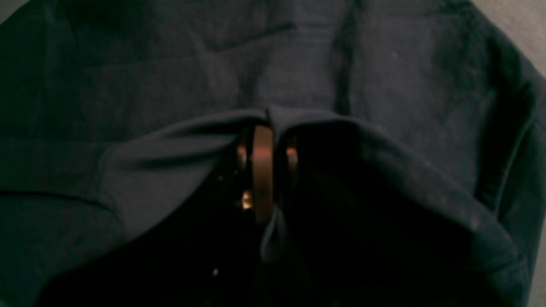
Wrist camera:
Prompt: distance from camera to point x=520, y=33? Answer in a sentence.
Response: The range from the camera to point x=520, y=33 is 12.6 cm.

